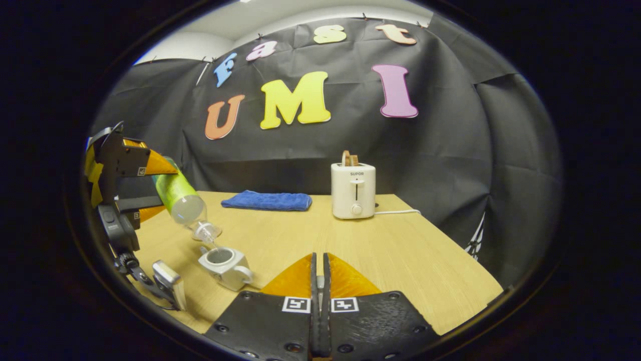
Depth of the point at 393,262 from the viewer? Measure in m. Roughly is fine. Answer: Around 0.23 m.
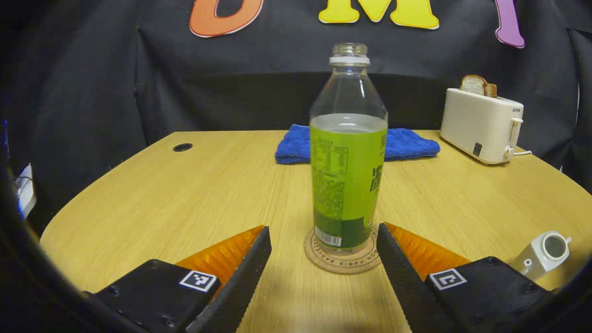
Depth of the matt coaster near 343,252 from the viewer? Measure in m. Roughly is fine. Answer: Around 0.17 m.
